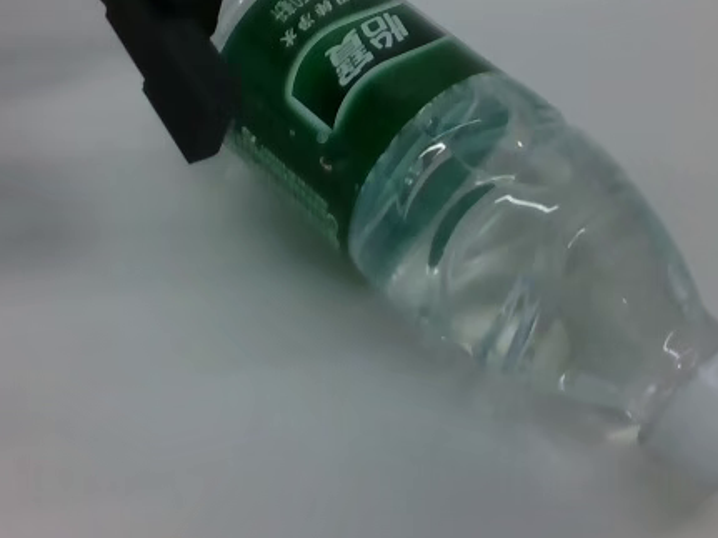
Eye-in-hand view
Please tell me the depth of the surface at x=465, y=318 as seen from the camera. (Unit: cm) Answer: 21.9 centimetres
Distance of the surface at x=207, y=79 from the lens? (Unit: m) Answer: 0.166 metres
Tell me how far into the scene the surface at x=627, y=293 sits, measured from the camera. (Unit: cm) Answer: 20.8 centimetres
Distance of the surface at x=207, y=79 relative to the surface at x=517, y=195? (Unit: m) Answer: 0.075 metres
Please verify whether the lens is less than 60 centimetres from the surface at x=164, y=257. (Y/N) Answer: Y
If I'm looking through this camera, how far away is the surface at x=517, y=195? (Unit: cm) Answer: 21.1 centimetres
